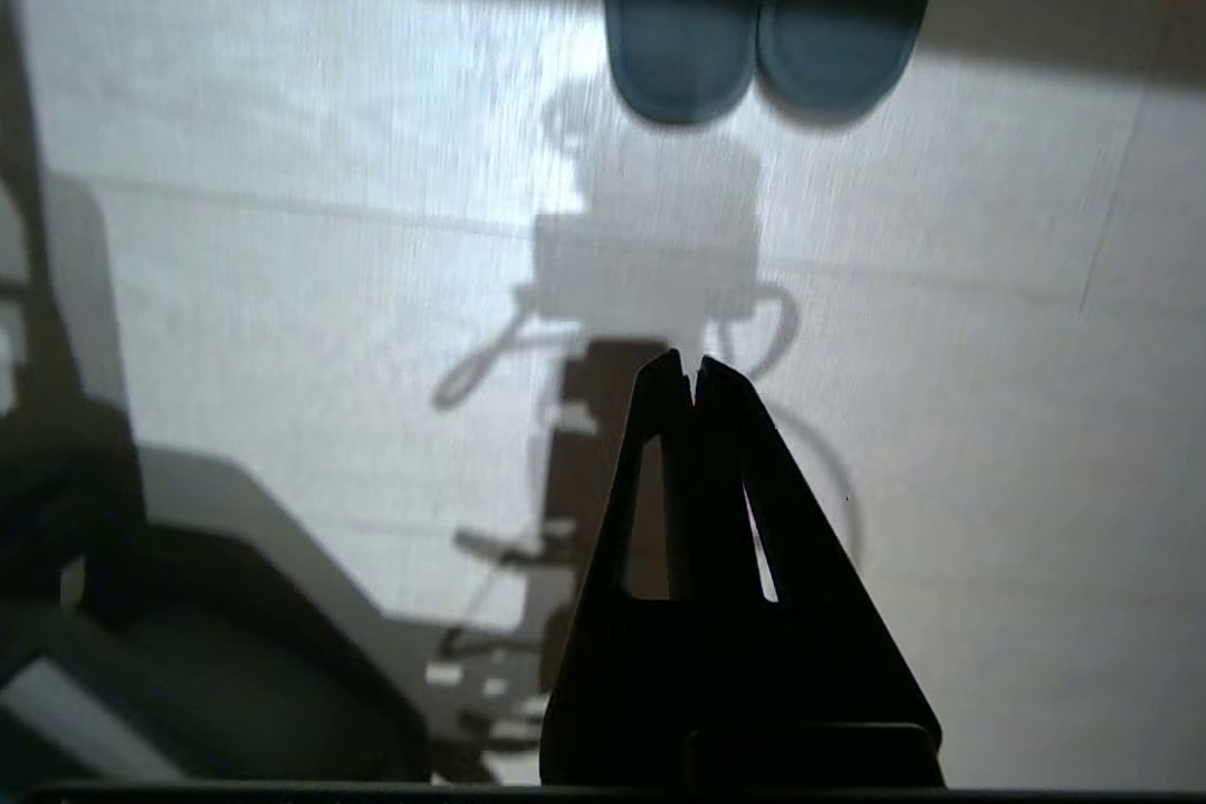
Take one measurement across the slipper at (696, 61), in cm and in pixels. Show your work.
Real size ≈ 7.6 cm
Edge pixels: (610, 61), (755, 61)
Size in the image = 755 - 610 = 145 px
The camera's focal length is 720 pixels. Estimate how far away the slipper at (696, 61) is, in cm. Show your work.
Depth = focal length × real size / size in the image = 720 × 7.6 / 145 = 37.7 cm
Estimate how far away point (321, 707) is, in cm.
45.9
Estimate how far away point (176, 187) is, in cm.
39.9
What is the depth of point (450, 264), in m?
0.415
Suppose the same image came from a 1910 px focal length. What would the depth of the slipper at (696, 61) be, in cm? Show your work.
Depth = focal length × real size / size in the image = 1910 × 7.6 / 145 = 100.1 cm
